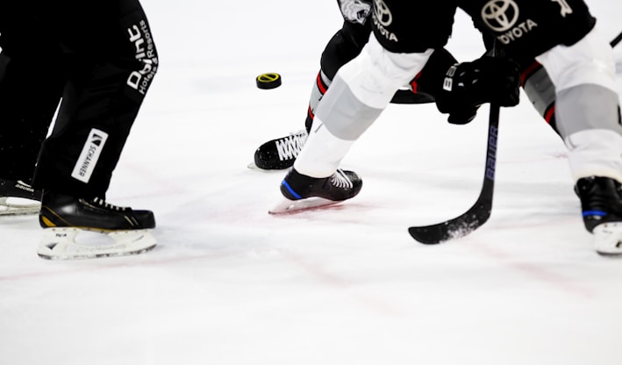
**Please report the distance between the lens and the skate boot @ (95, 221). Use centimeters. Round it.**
311 cm

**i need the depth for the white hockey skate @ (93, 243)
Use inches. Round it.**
126 in

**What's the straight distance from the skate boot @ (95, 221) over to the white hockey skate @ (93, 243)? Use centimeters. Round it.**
11 cm

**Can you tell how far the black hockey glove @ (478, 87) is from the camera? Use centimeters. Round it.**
300 cm

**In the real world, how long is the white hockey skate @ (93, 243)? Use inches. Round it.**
12 in

